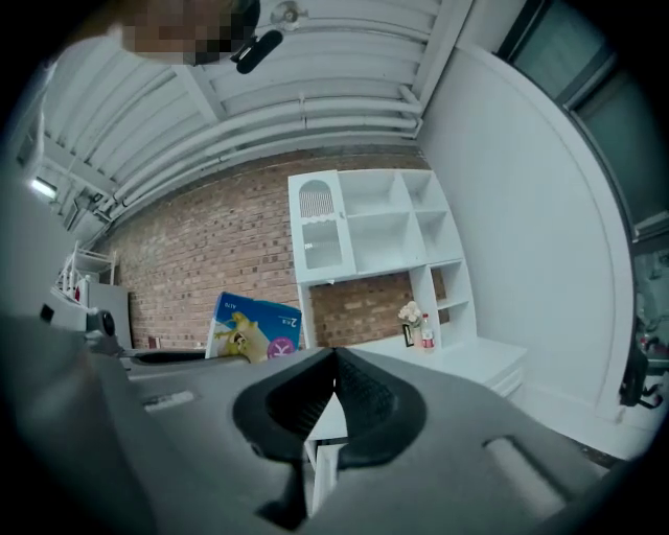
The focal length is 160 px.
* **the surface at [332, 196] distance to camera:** 0.881 meters.
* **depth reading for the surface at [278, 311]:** 0.152 meters.
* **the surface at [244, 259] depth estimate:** 1.143 meters.
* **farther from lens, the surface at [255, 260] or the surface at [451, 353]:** The surface at [255, 260].
